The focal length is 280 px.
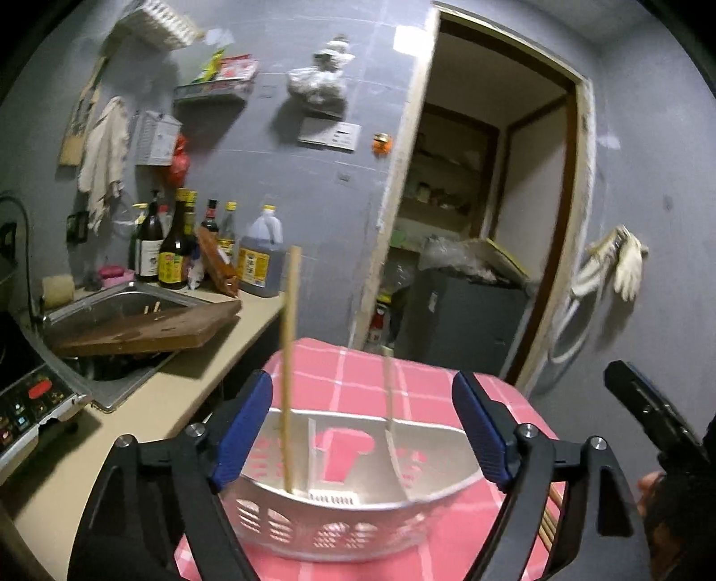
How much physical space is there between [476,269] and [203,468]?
1.386 m

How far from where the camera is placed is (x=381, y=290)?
2.094m

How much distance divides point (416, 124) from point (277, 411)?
85.6 centimetres

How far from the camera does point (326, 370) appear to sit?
434 millimetres

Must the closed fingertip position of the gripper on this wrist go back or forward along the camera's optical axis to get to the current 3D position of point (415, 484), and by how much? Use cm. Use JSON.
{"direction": "forward", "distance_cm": 6.2}

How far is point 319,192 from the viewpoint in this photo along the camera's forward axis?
0.745m

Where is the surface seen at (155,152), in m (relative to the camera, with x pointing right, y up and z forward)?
(-0.576, 0.423, 0.527)

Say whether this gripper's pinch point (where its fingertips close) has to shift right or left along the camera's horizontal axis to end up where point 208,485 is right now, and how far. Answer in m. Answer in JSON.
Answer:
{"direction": "left", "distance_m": 0.038}

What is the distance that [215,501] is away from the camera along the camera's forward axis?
4.5 centimetres

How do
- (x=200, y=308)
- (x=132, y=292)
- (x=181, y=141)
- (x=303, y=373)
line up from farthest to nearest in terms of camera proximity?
(x=181, y=141) > (x=132, y=292) > (x=200, y=308) > (x=303, y=373)

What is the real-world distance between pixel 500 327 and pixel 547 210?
2.250 ft

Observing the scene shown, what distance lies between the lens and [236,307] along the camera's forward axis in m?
0.501

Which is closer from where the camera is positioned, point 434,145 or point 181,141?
point 181,141

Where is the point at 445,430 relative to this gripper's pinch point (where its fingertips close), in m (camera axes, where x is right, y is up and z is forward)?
(0.065, -0.063, 0.054)

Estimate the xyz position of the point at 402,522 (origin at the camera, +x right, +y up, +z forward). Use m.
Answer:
(0.028, -0.143, 0.134)

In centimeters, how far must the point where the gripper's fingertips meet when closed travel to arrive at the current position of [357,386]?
29.2

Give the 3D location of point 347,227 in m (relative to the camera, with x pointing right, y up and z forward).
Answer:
(-0.033, 0.215, 0.776)

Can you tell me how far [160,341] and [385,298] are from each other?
1749 mm

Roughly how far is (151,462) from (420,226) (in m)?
2.158

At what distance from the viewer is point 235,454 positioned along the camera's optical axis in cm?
7.0

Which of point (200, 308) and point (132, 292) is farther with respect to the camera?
point (132, 292)

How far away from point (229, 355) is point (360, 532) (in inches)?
14.45

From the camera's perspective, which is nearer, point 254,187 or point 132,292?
point 132,292

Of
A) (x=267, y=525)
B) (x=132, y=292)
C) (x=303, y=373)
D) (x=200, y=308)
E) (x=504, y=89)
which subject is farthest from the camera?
(x=504, y=89)

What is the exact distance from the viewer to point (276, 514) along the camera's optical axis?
0.120m

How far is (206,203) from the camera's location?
2.438 feet

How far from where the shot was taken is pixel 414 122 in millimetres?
697
